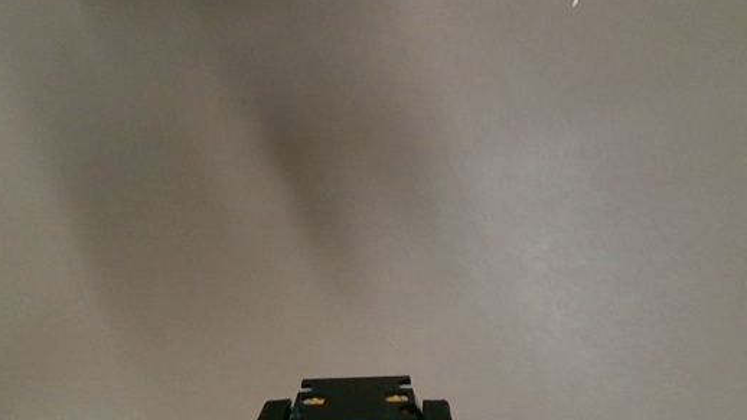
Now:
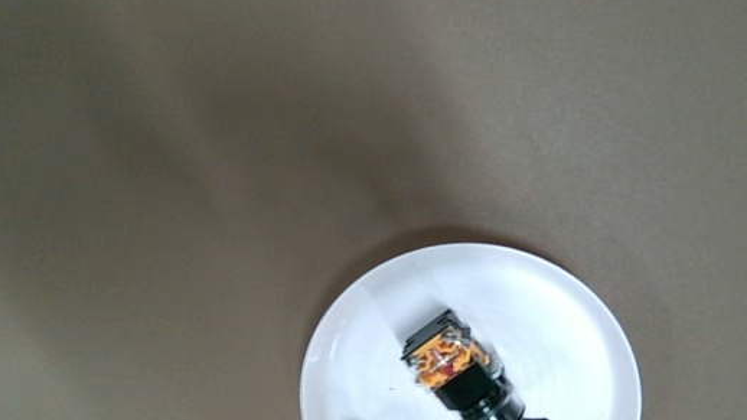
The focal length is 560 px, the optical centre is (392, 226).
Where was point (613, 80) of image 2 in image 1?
[582, 389]
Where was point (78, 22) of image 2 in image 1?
[220, 276]
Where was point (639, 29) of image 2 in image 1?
[604, 361]
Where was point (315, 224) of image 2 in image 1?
out of view
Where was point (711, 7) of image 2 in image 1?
[652, 357]
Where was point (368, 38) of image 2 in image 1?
[422, 330]
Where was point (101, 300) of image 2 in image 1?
out of view
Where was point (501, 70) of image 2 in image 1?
[508, 368]
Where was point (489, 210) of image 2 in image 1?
out of view
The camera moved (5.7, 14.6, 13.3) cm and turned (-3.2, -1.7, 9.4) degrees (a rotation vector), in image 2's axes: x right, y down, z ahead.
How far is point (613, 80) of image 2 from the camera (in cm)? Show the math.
Match in image 1: (582, 389)
Lens distortion: small
With the camera's turn undone = (582, 389) rotated by (3.2, 1.7, -9.4) degrees = (620, 323)
Parallax in y = 323 − 80 = 243 px
Pixels from centre = 323 − 226 = 97 px
Depth = (focal length × move down − pixels from centre × move ahead) ÷ parallax = (560 × 14.6 − 97 × 13.3) ÷ 243 = (8176 − 1290.1) ÷ 243 = 6885.9 ÷ 243 = 28.3 cm
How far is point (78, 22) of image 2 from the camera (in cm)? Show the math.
Match in image 1: (220, 276)
Lens distortion: small
With the camera's turn undone = (220, 276) rotated by (3.2, 1.7, -9.4) degrees = (246, 270)
Parallax in y = 270 − 22 = 248 px
Pixels from centre = 270 − 226 = 44 px
Depth = (focal length × move down − pixels from centre × move ahead) ÷ parallax = (560 × 14.6 − 44 × 13.3) ÷ 248 = (8176 − 585.2) ÷ 248 = 7590.8 ÷ 248 = 30.6 cm
